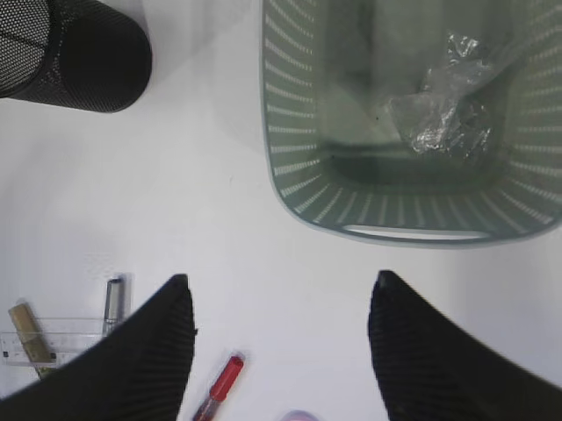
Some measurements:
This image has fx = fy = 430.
For alignment with the green basket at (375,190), the direction of travel is right.
The green basket lies ahead of the gripper tips, along the gripper axis, by 168 mm.
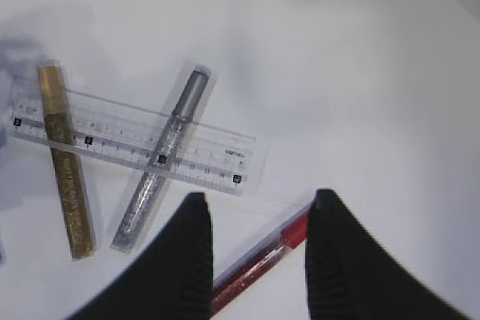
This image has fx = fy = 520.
For alignment with the silver glue pen, the direction of travel is left.
The ruler lies ahead of the gripper tips, along the gripper axis, by 207 mm.
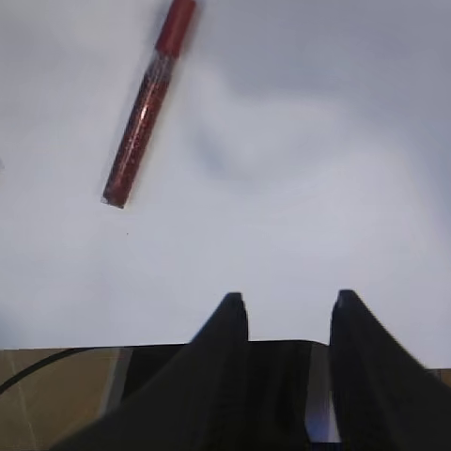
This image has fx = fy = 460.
For alignment with the red glitter glue tube, the direction of travel is left.
The red glitter glue tube lies ahead of the gripper tips, along the gripper axis, by 169 mm.
